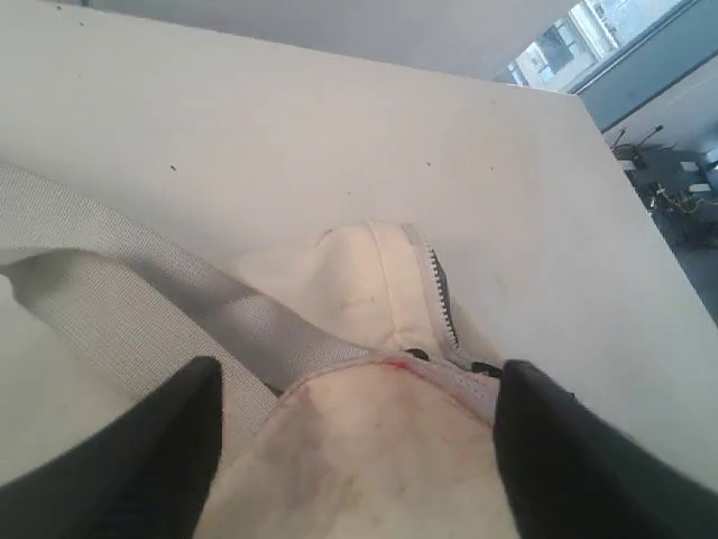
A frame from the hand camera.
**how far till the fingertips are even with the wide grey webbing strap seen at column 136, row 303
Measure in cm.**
13.3 cm

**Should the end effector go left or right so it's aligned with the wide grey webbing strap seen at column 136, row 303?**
left

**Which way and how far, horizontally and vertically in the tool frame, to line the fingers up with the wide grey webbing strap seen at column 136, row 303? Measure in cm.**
left by 10.5 cm / down by 4.6 cm

